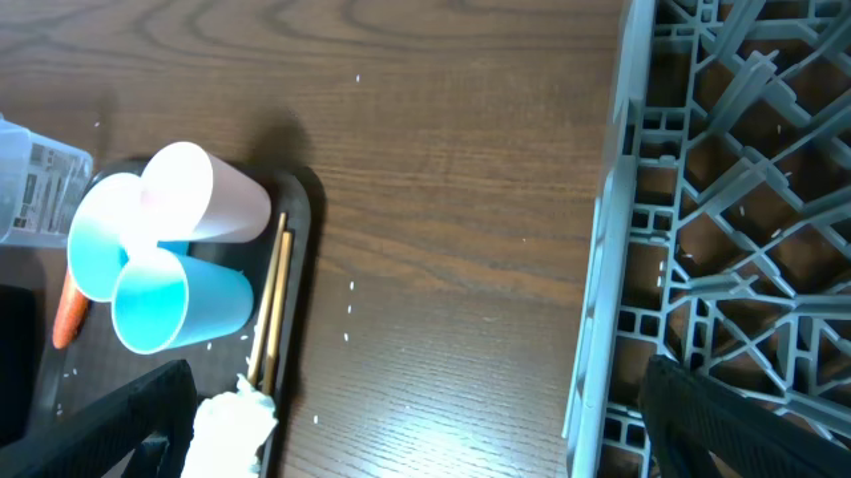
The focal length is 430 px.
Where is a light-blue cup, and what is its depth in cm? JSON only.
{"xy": [154, 316], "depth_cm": 34.2}
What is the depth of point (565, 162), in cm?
31.6
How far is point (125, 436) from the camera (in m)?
0.068
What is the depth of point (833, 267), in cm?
24.7
